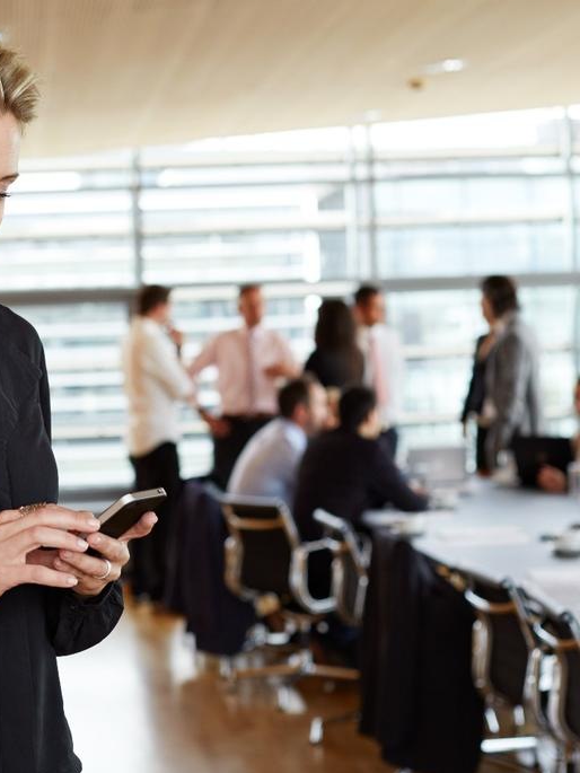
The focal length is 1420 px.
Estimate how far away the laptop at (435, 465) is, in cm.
712.1
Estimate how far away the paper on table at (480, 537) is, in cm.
536.7
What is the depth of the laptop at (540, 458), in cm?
711.3
